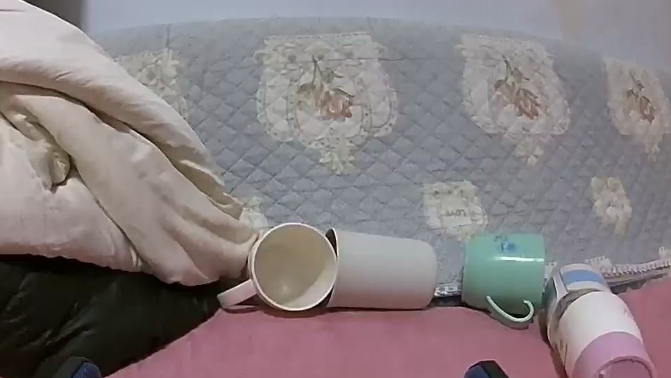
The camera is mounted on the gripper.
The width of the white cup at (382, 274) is 7.4 cm.
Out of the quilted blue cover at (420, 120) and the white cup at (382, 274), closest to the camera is the white cup.
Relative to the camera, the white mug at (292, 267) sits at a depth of 41.1 cm.
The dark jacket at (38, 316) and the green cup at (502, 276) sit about 42.3 cm from each other.
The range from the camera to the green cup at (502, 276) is 39.6 cm.
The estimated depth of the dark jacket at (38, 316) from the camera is 26.8 cm.
